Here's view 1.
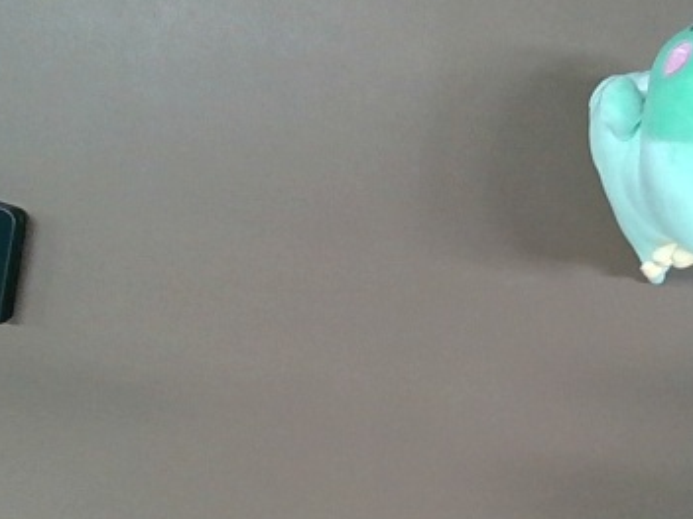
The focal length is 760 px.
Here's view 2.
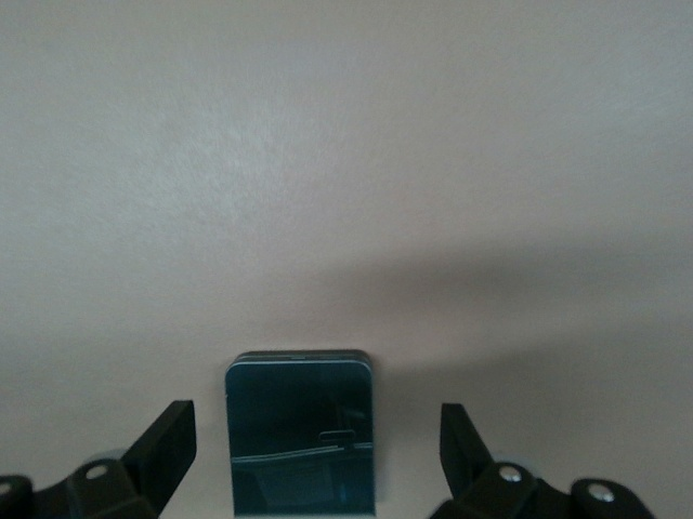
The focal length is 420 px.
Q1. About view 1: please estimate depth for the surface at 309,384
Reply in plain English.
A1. In camera coordinates, the surface at 309,384 has a depth of 552 mm.

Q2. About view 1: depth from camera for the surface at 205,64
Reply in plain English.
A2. From where the picture was taken, the surface at 205,64 is about 534 mm away.

